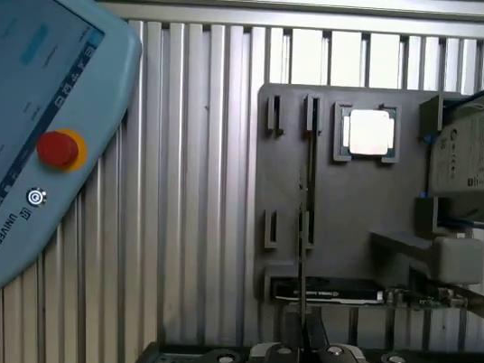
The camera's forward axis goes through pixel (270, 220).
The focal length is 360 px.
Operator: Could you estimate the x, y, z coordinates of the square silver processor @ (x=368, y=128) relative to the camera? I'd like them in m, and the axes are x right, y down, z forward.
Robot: (0.094, -0.088, 0.339)
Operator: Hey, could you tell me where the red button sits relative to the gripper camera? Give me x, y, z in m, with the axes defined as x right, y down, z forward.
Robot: (-0.177, -0.058, 0.293)
